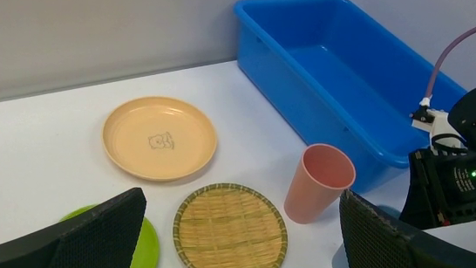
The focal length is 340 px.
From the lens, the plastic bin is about 926mm away.
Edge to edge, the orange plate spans 196mm.
